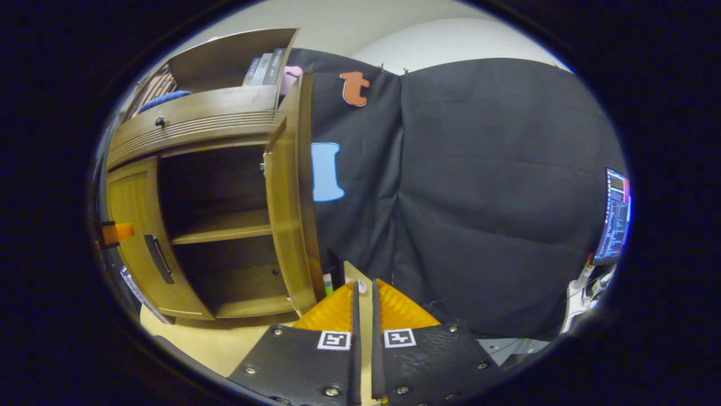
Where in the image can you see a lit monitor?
(615,214)

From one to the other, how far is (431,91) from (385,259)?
49.88 inches

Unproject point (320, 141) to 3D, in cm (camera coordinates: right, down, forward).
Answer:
(-19.9, -36.9, 82.2)

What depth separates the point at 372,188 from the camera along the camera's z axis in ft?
3.329

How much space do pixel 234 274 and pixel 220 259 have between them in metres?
0.113

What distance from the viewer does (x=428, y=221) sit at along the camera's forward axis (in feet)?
3.028

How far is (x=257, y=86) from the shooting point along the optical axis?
0.887 feet

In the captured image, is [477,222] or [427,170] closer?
[477,222]

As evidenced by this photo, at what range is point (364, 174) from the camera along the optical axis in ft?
3.171

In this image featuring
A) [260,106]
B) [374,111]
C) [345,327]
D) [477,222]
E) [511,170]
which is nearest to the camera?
[345,327]

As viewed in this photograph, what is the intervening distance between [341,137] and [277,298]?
858 millimetres

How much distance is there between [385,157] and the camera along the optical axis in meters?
1.018

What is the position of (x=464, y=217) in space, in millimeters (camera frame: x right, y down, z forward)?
(489, 57, 748)

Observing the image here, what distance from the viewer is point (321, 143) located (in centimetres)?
81.5

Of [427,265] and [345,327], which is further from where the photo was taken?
[427,265]

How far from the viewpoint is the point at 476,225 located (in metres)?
0.697

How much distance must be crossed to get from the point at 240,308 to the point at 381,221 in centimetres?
90.7

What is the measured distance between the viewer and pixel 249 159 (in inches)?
22.24
